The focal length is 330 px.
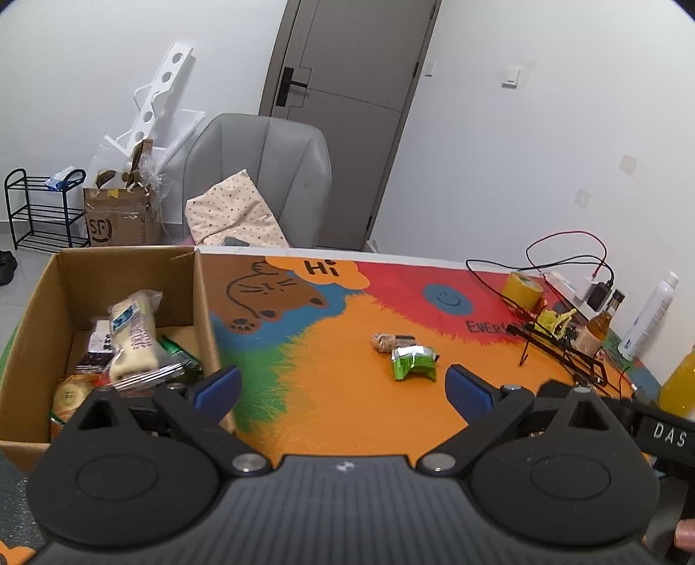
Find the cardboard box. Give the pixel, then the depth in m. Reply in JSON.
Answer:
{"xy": [130, 278], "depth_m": 0.272}

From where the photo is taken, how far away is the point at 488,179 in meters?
1.19

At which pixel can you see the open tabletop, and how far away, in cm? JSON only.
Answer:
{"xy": [348, 413], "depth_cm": 30.3}

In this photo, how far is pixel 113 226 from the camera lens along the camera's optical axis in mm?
1381

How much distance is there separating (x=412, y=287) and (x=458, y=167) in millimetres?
1100

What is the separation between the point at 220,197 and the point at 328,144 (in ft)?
3.66

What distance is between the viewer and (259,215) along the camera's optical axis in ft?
3.22

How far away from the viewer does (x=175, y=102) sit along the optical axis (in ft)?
4.59

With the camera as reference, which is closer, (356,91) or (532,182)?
(532,182)

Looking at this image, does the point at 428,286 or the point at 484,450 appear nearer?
the point at 484,450

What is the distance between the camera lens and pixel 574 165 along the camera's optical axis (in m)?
0.80

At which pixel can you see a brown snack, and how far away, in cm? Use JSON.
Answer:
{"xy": [387, 341], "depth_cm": 38.0}

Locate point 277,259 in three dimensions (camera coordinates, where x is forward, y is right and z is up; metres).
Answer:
(0.514, -0.108, 0.051)

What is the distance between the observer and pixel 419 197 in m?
1.68

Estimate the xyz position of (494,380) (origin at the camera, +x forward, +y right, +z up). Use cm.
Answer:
(39.1, 20.1, -12.1)

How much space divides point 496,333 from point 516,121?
3.284 feet

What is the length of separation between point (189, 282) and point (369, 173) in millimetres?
1888

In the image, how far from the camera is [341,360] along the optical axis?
364 mm

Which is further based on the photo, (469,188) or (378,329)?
(469,188)

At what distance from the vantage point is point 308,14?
1.30 metres
